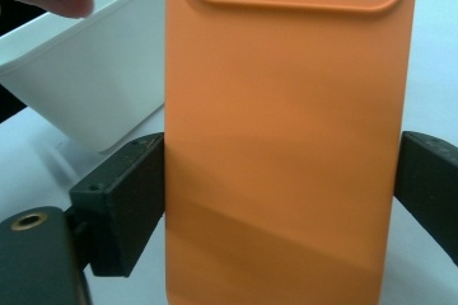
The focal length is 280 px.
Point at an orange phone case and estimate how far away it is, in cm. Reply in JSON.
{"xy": [286, 67], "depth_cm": 8.0}
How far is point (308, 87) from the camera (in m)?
0.080
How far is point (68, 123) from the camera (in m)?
0.214
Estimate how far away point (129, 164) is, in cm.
7.2
